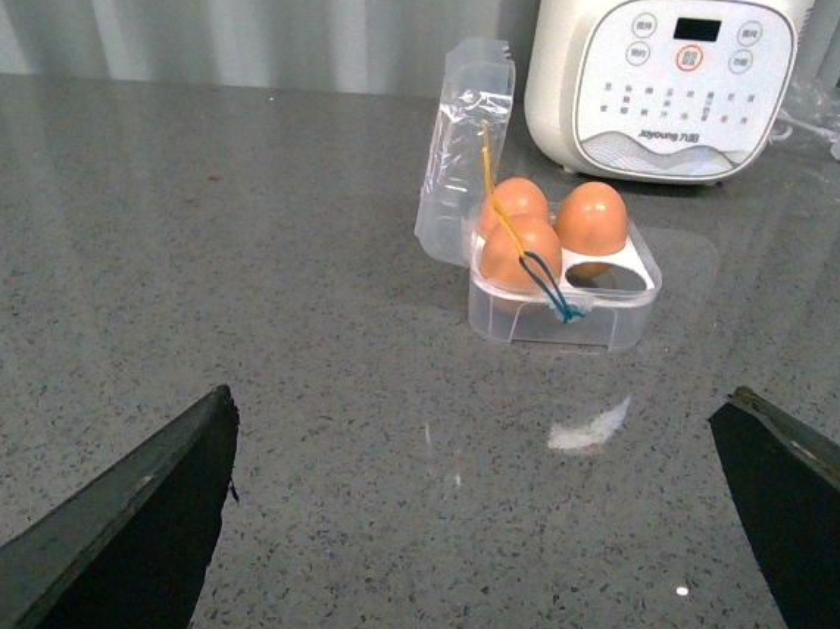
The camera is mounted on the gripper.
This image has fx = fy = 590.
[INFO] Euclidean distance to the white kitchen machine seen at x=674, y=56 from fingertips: 42 cm
